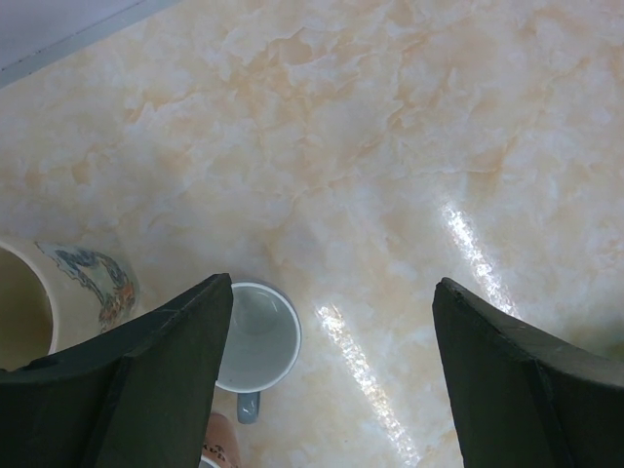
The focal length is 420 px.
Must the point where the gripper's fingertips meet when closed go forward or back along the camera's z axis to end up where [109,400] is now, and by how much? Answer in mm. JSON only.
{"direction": "back", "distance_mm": 79}

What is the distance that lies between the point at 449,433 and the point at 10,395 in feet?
1.215

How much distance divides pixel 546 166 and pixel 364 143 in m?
0.163

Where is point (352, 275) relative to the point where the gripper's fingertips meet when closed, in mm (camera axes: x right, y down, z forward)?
(28, 15, 203)

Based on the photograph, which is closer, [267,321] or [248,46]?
[267,321]

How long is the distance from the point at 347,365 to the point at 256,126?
0.697ft

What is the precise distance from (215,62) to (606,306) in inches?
15.68

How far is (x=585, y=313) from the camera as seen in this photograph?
1.174 ft

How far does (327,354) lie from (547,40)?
336 millimetres

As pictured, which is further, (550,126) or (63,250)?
(550,126)

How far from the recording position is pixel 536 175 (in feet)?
1.181

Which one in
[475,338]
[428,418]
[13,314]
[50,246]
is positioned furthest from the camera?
[428,418]

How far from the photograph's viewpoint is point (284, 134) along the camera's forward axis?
35.3 cm

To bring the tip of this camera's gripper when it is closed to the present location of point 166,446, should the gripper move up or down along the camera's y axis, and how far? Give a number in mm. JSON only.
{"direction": "down", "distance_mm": 27}

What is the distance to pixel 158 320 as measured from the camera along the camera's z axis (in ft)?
0.330

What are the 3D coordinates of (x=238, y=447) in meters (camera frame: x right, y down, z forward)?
(-0.060, 0.173, 0.343)

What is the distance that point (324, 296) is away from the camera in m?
0.351

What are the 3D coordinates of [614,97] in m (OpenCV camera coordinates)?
(0.272, -0.122, 0.364)

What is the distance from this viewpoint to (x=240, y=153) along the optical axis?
35.1 centimetres

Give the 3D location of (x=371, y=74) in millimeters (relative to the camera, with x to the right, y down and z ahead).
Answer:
(51, -136, 357)

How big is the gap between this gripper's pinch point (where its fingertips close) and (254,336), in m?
0.141

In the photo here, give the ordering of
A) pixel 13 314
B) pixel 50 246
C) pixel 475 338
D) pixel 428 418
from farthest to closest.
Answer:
pixel 428 418, pixel 13 314, pixel 50 246, pixel 475 338

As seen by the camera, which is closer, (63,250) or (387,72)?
(63,250)

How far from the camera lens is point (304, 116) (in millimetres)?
354

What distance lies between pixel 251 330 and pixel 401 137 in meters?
0.202

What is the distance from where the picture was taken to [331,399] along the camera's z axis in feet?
1.143

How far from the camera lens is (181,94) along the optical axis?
1.152ft
